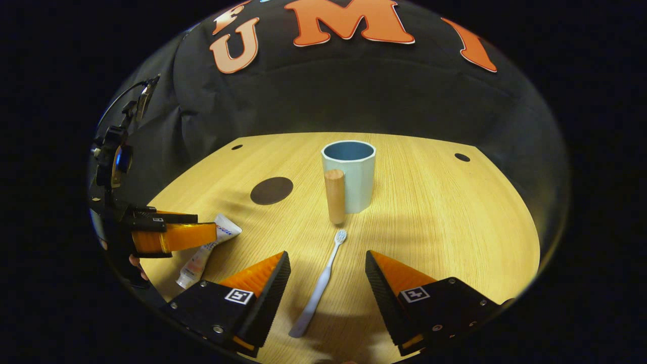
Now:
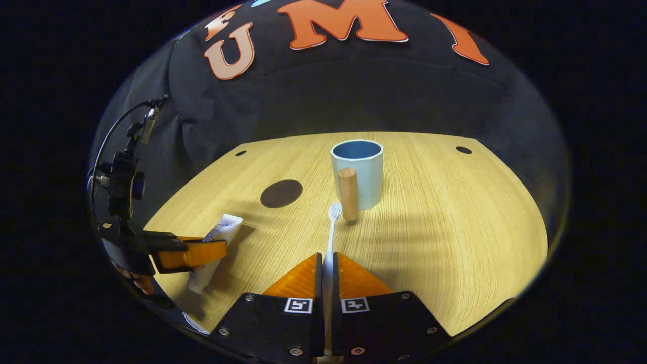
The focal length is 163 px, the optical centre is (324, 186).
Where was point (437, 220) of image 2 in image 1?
[428, 225]
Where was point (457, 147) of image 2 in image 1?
[455, 154]
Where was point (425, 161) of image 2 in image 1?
[421, 165]
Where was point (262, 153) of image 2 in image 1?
[258, 149]
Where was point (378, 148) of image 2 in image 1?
[371, 151]
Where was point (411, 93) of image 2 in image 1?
[413, 97]
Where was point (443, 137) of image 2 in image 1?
[442, 143]
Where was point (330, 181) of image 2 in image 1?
[321, 181]
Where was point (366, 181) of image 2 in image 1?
[355, 184]
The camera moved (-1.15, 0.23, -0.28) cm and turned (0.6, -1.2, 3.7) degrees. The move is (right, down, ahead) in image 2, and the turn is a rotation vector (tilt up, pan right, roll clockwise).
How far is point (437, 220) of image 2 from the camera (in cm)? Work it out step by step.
Match in image 1: (428, 225)
Lens distortion: too large to triangulate
Depth ≈ 21.0 cm
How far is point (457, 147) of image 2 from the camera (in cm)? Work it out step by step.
Match in image 1: (455, 154)
Lens distortion: too large to triangulate
Depth ≈ 37.3 cm
